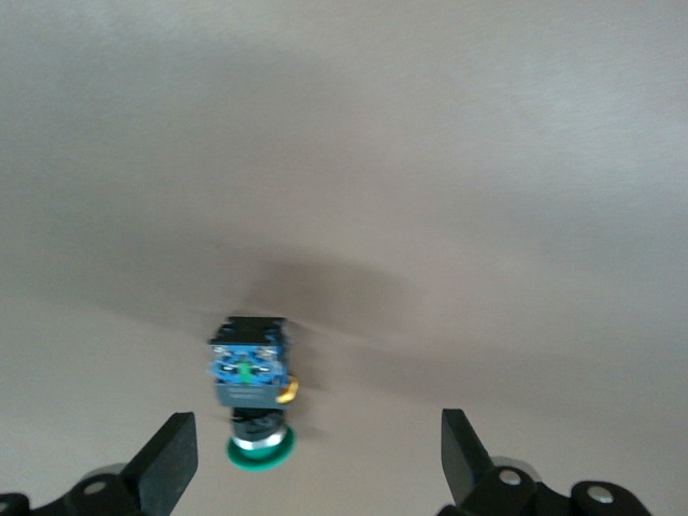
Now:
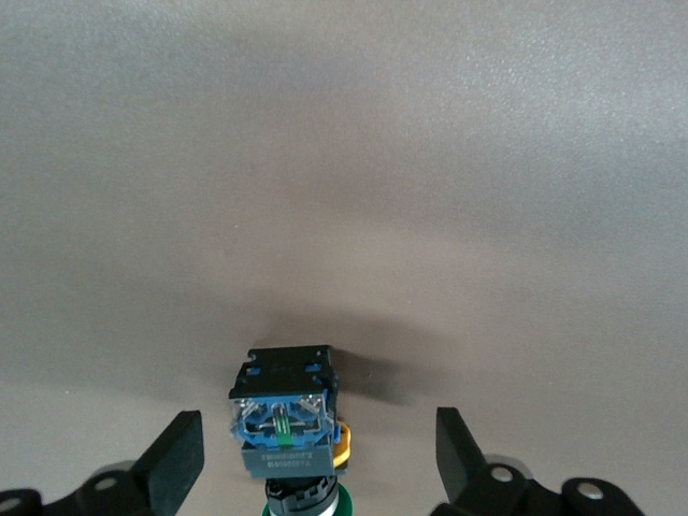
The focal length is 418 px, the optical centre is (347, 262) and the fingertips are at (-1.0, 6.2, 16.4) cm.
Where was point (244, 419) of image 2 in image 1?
[217, 361]
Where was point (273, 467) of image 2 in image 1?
[236, 398]
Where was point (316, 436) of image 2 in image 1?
[268, 378]
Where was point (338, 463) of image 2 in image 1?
[283, 400]
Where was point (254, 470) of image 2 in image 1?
[222, 399]
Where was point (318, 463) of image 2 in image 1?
[268, 398]
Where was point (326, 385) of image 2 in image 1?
[279, 343]
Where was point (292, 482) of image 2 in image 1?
[249, 411]
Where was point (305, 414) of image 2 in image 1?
[261, 361]
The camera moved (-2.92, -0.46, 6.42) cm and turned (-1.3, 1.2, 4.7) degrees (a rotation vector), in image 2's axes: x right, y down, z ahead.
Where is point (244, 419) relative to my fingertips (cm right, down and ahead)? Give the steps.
In image 1: (217, 361)
Lens distortion: small
Corrected for the turn = (217, 361) rotated by (1.3, -1.2, -4.7) degrees = (216, 362)
Shift in y = 362 - 419 = -57 px
Pixels from centre = 362 - 262 = 100 px
Depth = (focal length · move down - pixels from centre · move ahead) / shift = (418 · (-0.46) - 100 · 6.42) / (-57) = (-192.28 - 642) / (-57) = -834.28 / (-57) = 14.6 cm
Right of the camera = (x - centre x) · depth / focal length = (244 - 347) · 14.6 / 418 = -3.6 cm
Down from the camera = (y - centre y) · depth / focal length = (419 - 262) · 14.6 / 418 = 5.5 cm
From the fingertips = (right, down, depth) - fingertips = (-3.6, 5.5, 14.6) - (-1.0, 6.2, 16.4) = (-2.6, -0.7, -1.8) cm
Would the fingertips close on that exact spot? maybe
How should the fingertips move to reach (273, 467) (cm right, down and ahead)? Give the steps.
In image 1: (236, 398)
Lens distortion: small
Corrected for the turn = (236, 398) rotated by (1.3, -1.2, -4.7) degrees = (239, 397)
Shift in y = 397 - 467 = -70 px
Pixels from centre = 397 - 262 = 135 px
Depth = (focal length · move down - pixels from centre · move ahead) / shift = (418 · (-0.46) - 135 · 6.42) / (-70) = (-192.28 - 866.7) / (-70) = -1058.98 / (-70) = 15.1 cm
Right of the camera = (x - centre x) · depth / focal length = (273 - 347) · 15.1 / 418 = -2.7 cm
Down from the camera = (y - centre y) · depth / focal length = (467 - 262) · 15.1 / 418 = 7.4 cm
From the fingertips = (right, down, depth) - fingertips = (-2.7, 7.4, 15.1) - (-1.0, 6.2, 16.4) = (-1.7, 1.2, -1.3) cm
Would the fingertips close on that exact spot? maybe
